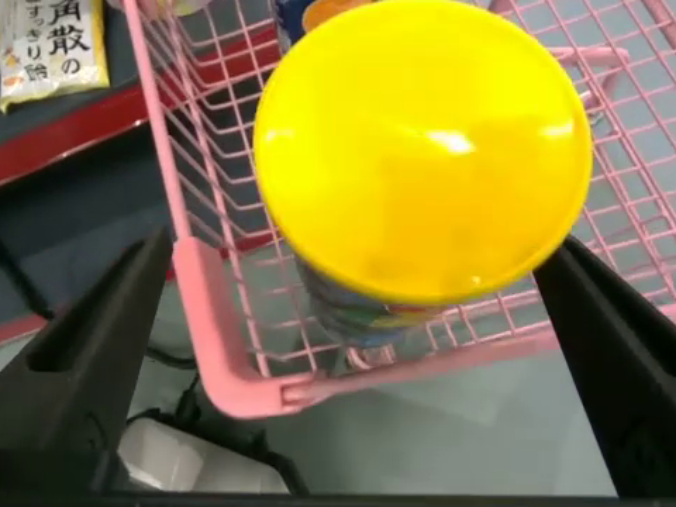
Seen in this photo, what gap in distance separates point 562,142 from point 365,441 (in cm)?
82.8

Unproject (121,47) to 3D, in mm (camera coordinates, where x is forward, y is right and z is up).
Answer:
(483, -232, 220)

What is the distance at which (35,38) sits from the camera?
47.5cm

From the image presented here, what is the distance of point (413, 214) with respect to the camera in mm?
86

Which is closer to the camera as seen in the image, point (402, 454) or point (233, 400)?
point (233, 400)

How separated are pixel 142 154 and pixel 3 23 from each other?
1.312 ft

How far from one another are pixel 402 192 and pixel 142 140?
0.93 m

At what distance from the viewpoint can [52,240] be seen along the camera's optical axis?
886mm

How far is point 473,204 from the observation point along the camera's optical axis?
0.09 meters

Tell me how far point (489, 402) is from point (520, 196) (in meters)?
0.81

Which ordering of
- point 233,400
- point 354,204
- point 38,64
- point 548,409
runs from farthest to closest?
point 548,409
point 38,64
point 233,400
point 354,204

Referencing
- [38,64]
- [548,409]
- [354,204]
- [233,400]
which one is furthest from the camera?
[548,409]

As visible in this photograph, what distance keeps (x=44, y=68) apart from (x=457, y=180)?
54.1 cm

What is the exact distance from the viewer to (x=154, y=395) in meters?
0.90

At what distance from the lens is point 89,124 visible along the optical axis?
1.627ft

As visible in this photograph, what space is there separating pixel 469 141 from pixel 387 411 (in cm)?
81.2

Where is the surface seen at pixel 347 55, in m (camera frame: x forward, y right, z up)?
(0.091, 0.001, 0.039)

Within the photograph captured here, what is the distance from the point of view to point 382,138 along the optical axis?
87mm

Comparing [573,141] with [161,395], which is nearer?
[573,141]

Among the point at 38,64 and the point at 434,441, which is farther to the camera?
the point at 434,441

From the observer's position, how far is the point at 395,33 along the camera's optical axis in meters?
0.09

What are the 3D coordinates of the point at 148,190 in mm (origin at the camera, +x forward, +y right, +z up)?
(864, -363, 118)

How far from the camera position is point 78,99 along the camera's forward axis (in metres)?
0.48
